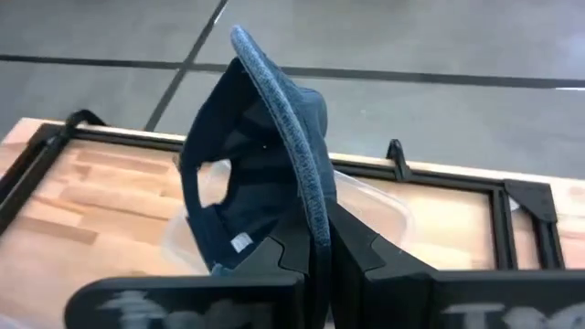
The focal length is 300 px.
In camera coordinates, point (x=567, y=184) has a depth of 46.2 cm.
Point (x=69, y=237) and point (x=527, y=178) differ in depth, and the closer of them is point (x=527, y=178).
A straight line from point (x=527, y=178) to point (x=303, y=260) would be 55.7 cm long.
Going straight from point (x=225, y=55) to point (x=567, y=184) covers 213.2 cm.
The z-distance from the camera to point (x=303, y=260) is 6.4 cm.
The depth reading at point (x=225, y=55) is 219.1 cm.
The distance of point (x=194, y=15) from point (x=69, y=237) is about 248.0 cm.
